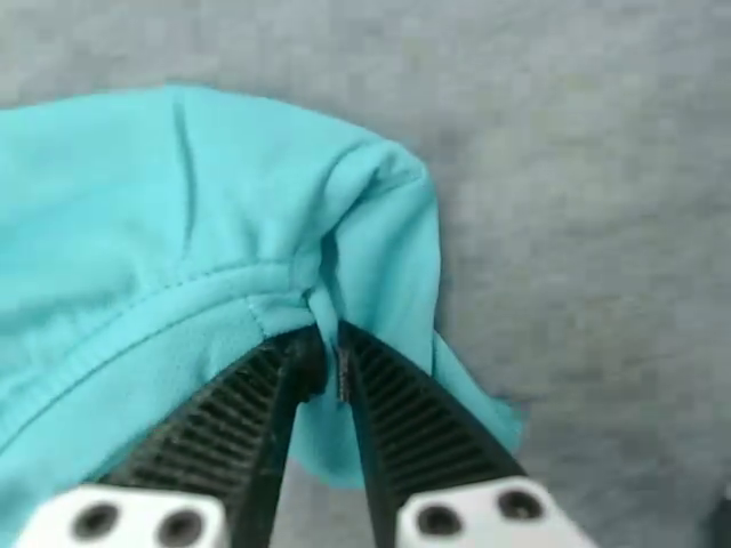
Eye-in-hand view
[request] Guess how far pixel (131, 220) is from the lens.
A) 12 cm
B) 21 cm
C) 64 cm
D) 37 cm
[reply] A)
[request] From this vantage point, how far off is pixel (647, 61)?
A) 23 cm
B) 12 cm
[reply] B)
[request] what is distance between pixel (85, 530) and pixel (131, 220)
A) 12 cm
B) 4 cm
C) 7 cm
[reply] C)
[request] What's the camera's distance to pixel (515, 199)?
A) 12 cm
B) 22 cm
[reply] A)
[request] Between pixel (85, 530) and pixel (623, 295), which is further from where the shot was taken?
A) pixel (623, 295)
B) pixel (85, 530)
[reply] A)
[request] Camera distance of pixel (631, 111)?
A) 8 cm
B) 19 cm
C) 29 cm
D) 12 cm
[reply] D)
[request] Along the viewing direction, how far away is pixel (335, 185)?
A) 7 cm
B) 20 cm
C) 12 cm
D) 4 cm
[reply] C)
